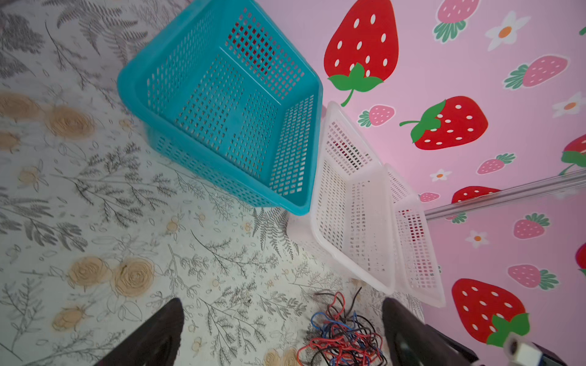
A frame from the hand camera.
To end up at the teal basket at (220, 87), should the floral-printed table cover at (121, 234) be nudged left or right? right
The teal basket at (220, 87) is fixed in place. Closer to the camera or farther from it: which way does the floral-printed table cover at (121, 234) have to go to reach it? farther
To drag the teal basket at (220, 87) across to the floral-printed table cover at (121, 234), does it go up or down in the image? down
